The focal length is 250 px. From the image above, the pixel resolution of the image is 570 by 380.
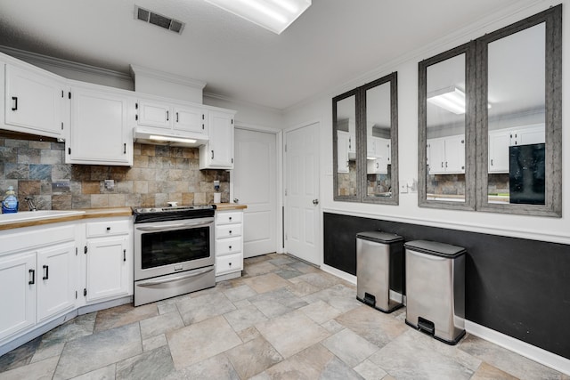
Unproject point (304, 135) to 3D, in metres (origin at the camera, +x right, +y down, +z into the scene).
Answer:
(0.31, -0.89, 4.04)

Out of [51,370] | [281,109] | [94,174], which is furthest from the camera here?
[281,109]

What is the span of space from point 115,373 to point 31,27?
2885 mm

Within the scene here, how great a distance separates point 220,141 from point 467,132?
2.79 m

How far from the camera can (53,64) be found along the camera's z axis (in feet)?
8.82

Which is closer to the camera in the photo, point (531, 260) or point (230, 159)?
point (531, 260)

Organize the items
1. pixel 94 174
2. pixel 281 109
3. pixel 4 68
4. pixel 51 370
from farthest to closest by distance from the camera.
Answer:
1. pixel 281 109
2. pixel 94 174
3. pixel 4 68
4. pixel 51 370

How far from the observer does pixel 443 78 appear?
2.33m

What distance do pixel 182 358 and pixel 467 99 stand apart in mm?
3085

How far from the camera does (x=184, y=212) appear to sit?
283cm

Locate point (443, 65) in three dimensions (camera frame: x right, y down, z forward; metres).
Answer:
(1.49, -1.18, 2.33)

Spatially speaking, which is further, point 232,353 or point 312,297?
point 312,297

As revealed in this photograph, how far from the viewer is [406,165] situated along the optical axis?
261 cm

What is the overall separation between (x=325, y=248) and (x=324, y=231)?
24cm

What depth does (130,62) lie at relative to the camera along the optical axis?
275cm

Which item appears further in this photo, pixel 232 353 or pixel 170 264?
pixel 170 264

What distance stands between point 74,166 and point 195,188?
1.36m

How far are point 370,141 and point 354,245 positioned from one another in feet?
4.26

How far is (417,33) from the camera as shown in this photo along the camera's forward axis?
225 centimetres

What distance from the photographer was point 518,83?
74.2 inches

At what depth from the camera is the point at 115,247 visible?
98.4 inches

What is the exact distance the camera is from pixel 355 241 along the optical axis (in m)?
3.13

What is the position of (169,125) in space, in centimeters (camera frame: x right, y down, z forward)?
(-140, -79, 301)
